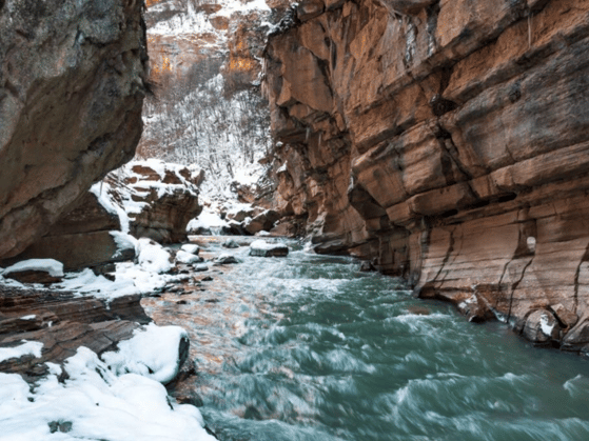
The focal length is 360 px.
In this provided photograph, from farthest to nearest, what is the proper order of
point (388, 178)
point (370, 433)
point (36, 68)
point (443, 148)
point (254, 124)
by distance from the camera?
point (254, 124)
point (388, 178)
point (443, 148)
point (36, 68)
point (370, 433)

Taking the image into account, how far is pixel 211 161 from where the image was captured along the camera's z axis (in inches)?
2703

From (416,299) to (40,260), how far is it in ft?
30.8

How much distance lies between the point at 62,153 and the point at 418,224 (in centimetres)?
920

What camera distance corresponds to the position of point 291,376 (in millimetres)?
5837

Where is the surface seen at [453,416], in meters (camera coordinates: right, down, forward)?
(2.10, 2.58, 4.49)

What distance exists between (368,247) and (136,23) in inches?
548

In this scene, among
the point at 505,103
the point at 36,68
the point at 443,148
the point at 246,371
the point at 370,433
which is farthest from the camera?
the point at 443,148

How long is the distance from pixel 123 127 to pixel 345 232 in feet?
47.5

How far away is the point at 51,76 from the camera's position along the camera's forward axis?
5159 millimetres

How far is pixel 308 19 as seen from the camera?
17.5 meters

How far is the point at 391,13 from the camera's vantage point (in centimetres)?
1056

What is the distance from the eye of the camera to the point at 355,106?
40.6ft

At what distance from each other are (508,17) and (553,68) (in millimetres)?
1502

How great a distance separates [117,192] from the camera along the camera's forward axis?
738 inches

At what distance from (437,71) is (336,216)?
41.3ft

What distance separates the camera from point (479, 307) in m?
7.84

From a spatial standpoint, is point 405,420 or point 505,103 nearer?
point 405,420

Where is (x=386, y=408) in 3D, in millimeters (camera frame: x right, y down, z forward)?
(1265, 2589, 4754)

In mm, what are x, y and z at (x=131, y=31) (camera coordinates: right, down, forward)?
(-2842, -3329, 6788)

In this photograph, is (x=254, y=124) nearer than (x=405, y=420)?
No

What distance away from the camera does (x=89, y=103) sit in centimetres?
641

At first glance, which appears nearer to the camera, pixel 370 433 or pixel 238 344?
pixel 370 433
